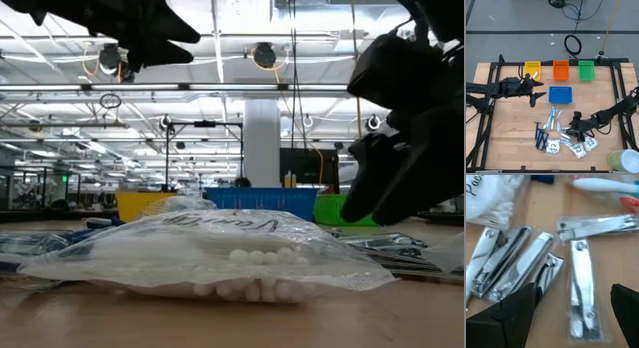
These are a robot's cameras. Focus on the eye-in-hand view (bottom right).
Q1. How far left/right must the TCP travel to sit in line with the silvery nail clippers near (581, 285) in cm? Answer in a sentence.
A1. The left/right displacement of the silvery nail clippers near (581, 285) relative to the tool tip is 0.9 cm right.

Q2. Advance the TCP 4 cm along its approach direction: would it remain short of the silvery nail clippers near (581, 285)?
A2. nope

